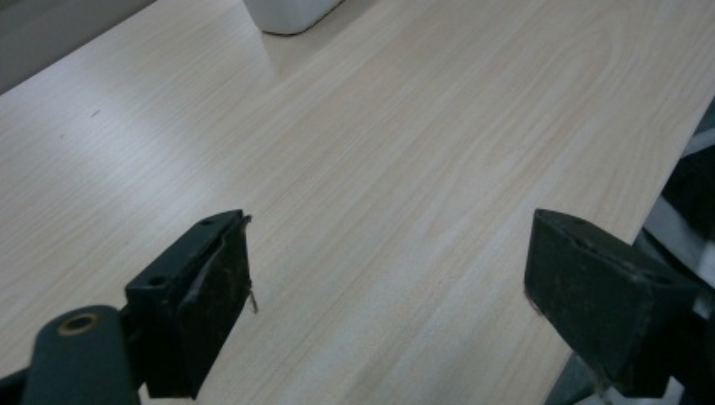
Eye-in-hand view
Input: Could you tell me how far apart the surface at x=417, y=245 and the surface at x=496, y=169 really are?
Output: Around 56 mm.
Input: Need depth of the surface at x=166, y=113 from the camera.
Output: Around 293 mm.
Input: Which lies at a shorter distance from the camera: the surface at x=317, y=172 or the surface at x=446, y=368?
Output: The surface at x=446, y=368.
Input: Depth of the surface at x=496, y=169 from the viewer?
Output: Around 176 mm.
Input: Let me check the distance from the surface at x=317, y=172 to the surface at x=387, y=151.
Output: Around 40 mm.
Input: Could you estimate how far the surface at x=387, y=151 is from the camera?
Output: Around 203 mm.
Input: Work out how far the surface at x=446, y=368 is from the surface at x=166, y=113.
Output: Around 281 mm.
